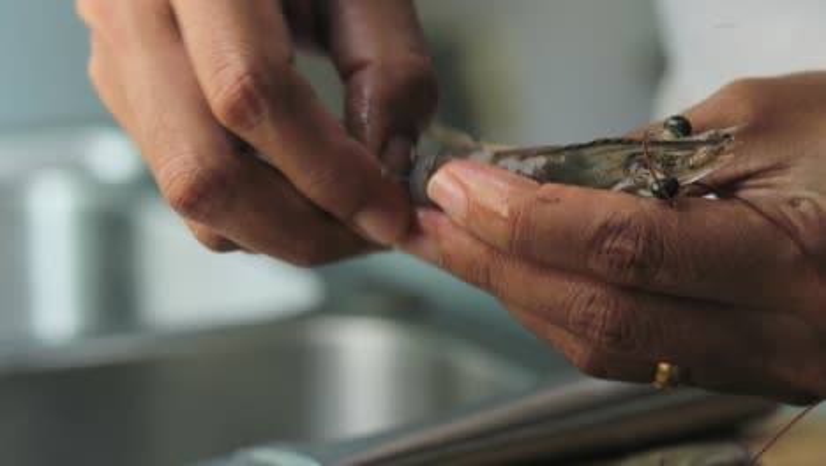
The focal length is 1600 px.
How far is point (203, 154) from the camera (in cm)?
45.9
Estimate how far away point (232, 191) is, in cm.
46.3
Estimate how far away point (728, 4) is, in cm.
41.5
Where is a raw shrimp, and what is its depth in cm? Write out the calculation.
Pixel: (588, 159)
Opposite edges: (415, 163), (729, 159)
Size in the image = √((729 − 415)² + (163 − 159)²) = 314 px
True size ≈ 7.5 cm
Depth = focal length × true size / size in the image = 1600 × 7.5 / 314 = 38.2 cm
